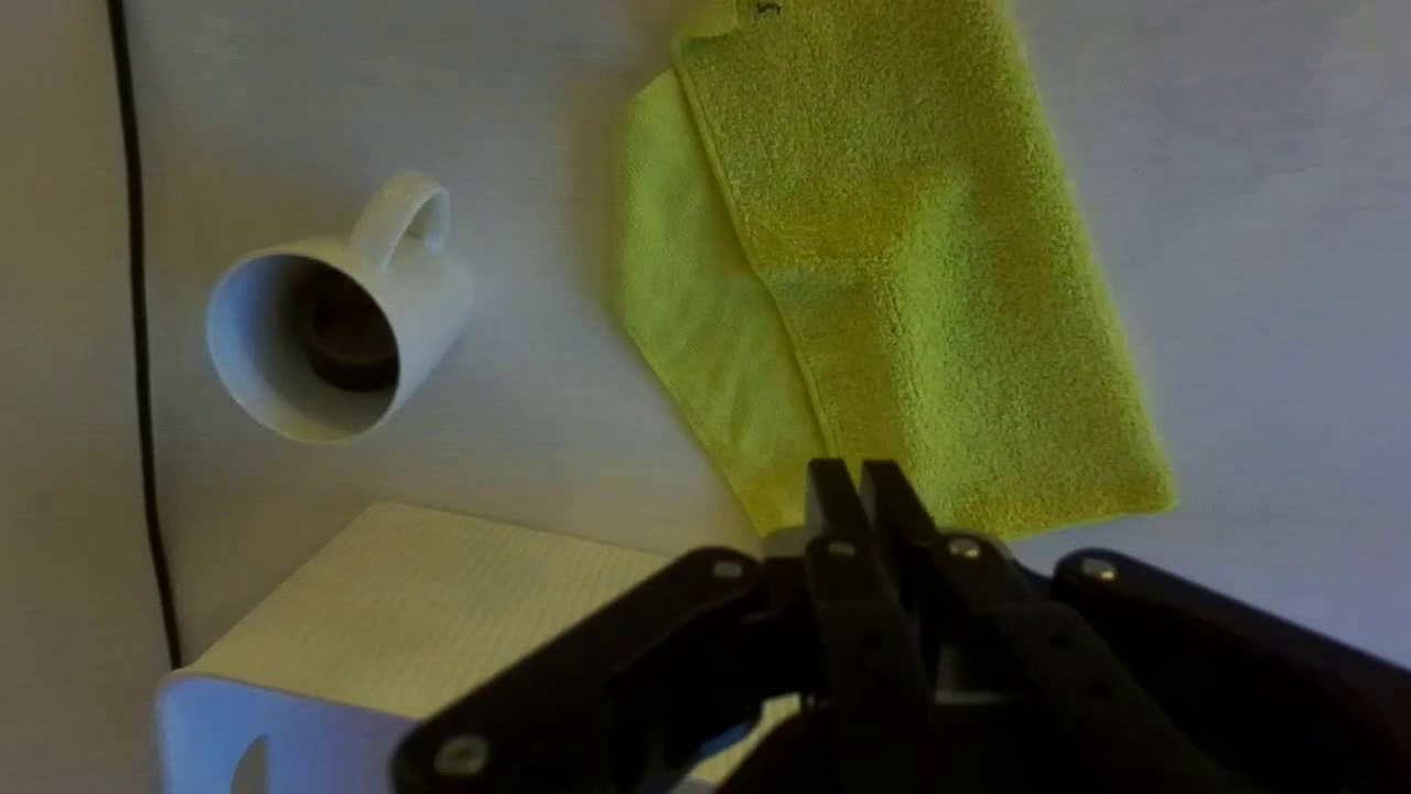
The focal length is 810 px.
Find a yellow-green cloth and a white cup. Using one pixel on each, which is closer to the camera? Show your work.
Yellow-green cloth: at (864, 307), depth ≈ 39.1 cm
White cup: at (384, 266), depth ≈ 31.8 cm
Depths: 31.8 < 39.1
Closer: white cup
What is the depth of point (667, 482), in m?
0.45
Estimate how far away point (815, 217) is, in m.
0.38
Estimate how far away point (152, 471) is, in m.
0.48
